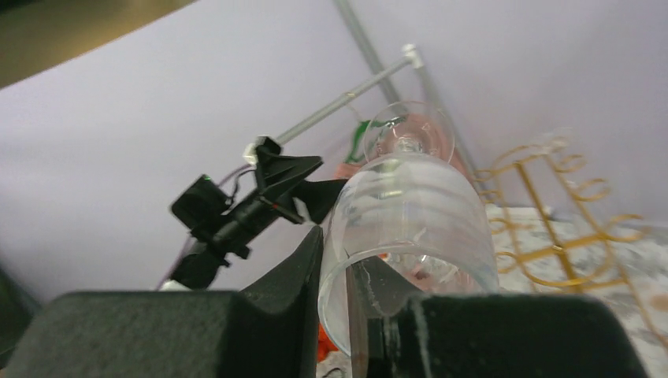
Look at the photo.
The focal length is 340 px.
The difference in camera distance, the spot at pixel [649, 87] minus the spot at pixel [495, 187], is -16 inches.
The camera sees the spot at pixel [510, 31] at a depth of 27 inches.
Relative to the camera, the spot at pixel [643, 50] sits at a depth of 22 inches.
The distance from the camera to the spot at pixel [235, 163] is 35 inches.
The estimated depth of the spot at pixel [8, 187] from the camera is 27 inches.
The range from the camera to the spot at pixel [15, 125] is 27 inches.
